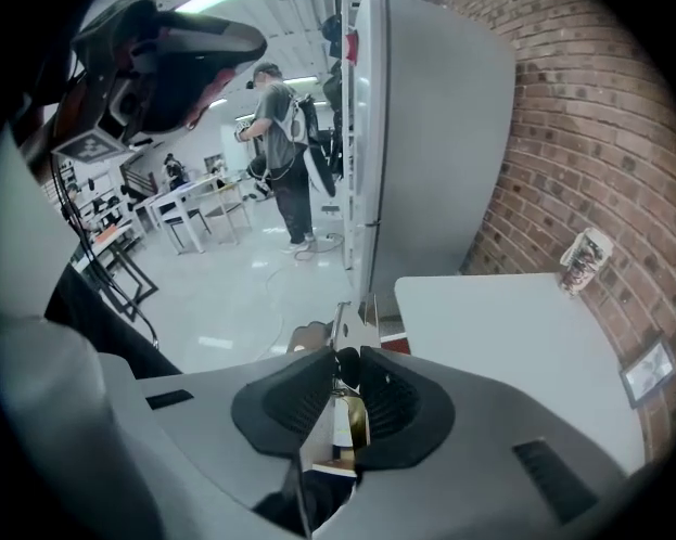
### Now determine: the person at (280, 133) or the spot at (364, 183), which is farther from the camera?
person at (280, 133)

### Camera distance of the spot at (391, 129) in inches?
14.5

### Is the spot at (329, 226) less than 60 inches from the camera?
no

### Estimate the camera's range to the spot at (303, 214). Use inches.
56.5

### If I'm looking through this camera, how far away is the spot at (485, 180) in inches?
17.0

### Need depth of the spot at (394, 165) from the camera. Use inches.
17.2

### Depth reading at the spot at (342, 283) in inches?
51.3

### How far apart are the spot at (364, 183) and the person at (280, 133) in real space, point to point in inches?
35.7

